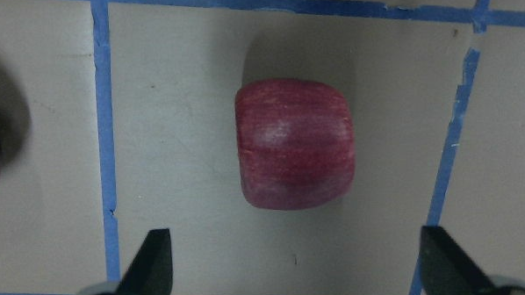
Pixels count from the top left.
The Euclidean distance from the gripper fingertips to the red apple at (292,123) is 66 mm.
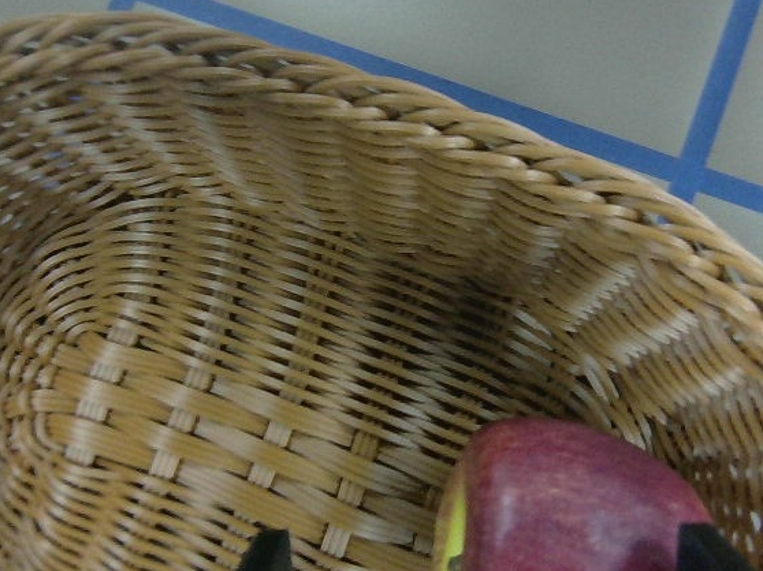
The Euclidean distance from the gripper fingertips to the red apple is 21 mm.
